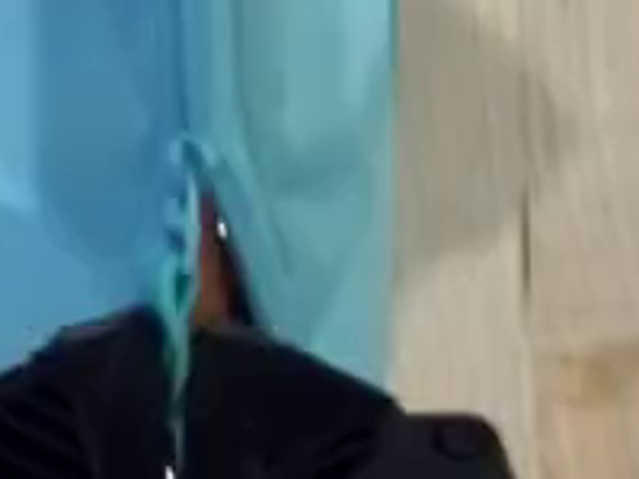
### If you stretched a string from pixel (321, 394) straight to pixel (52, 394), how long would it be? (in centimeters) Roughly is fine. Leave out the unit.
4

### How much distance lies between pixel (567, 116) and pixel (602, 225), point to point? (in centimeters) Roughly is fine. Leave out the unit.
3

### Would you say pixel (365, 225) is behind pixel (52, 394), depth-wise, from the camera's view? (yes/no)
Yes.

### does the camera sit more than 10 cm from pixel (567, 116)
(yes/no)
Yes.

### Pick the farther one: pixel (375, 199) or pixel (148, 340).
pixel (375, 199)

